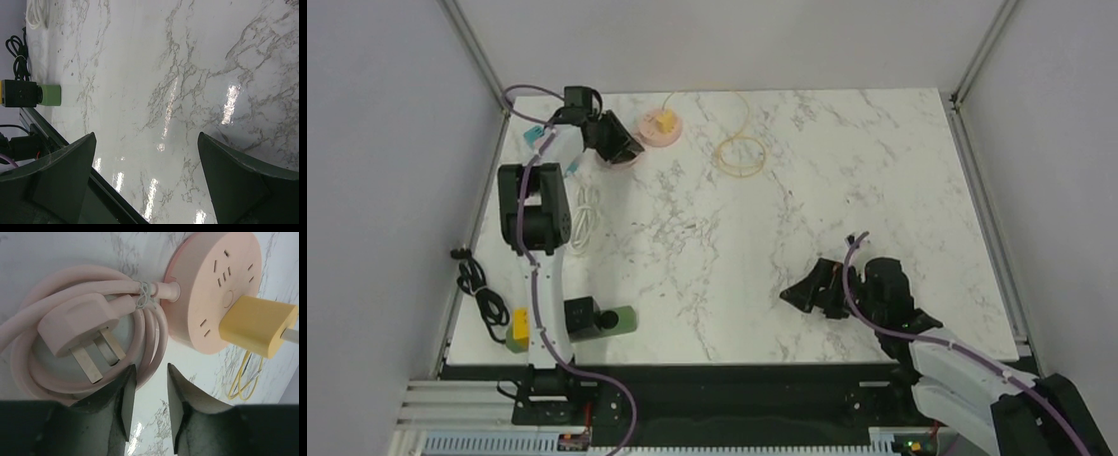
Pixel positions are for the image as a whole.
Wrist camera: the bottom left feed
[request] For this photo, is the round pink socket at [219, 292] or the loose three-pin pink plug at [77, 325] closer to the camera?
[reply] The loose three-pin pink plug.
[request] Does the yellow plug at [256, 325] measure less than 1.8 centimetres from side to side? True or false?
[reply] False.
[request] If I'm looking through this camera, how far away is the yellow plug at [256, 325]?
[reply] 12.8 centimetres.
